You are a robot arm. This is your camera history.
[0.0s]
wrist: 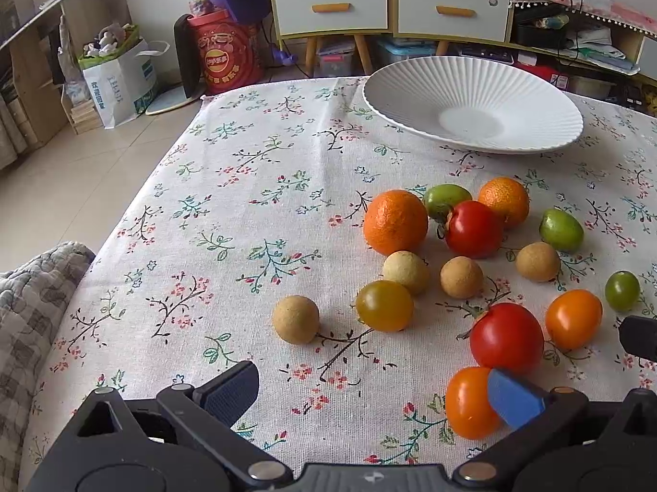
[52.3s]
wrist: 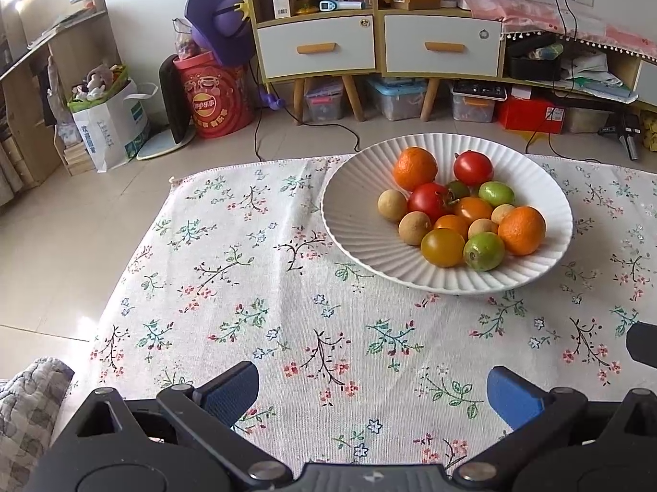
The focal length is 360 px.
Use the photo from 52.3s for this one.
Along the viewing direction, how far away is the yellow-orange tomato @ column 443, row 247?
24.3 cm.
